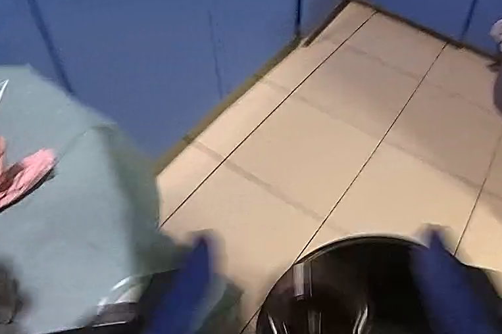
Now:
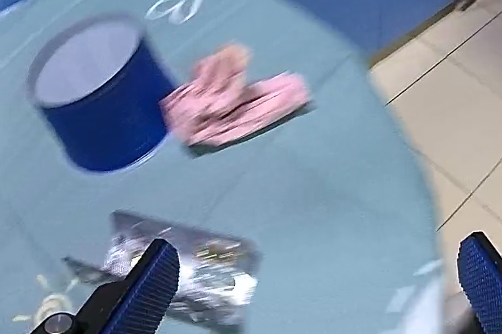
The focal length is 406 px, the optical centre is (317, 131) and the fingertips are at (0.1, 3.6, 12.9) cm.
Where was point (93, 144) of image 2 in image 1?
out of view
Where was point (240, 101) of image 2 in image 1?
[8, 175]
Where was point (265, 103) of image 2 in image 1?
[24, 175]
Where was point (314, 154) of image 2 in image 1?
[58, 207]
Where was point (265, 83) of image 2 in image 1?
[27, 159]
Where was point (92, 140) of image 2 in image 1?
out of view
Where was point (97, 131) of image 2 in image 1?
out of view
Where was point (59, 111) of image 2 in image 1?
out of view
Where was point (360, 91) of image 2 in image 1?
[92, 156]
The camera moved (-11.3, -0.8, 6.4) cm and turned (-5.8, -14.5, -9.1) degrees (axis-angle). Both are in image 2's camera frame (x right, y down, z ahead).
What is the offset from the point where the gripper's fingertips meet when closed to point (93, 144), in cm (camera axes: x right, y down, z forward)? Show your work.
Same point in image 1: out of view, so can't triangulate
Estimated depth ~ 18.2 cm
Right of the camera ~ -11.3 cm
Down from the camera ~ 0.7 cm
From the fingertips = (right, down, depth) - fingertips = (-11.3, 0.7, 18.2) - (0.1, 3.6, 12.9) = (-11.4, -2.9, 5.3) cm
If I closed now, would that point be between the fingertips? no
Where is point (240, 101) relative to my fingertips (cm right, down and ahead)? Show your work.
Same point in image 1: (8, 175)
Lens distortion: too large to triangulate
Estimated depth ~ 20.3 cm
Right of the camera = (x - centre x) * depth / focal length = (240 - 317) * 20.3 / 406 = -3.9 cm
Down from the camera = (y - centre y) * depth / focal length = (101 - 131) * 20.3 / 406 = -1.5 cm
From the fingertips = (right, down, depth) - fingertips = (-3.9, -1.5, 20.3) - (0.1, 3.6, 12.9) = (-4.0, -5.1, 7.4) cm
If I closed now, would that point be between the fingertips? no
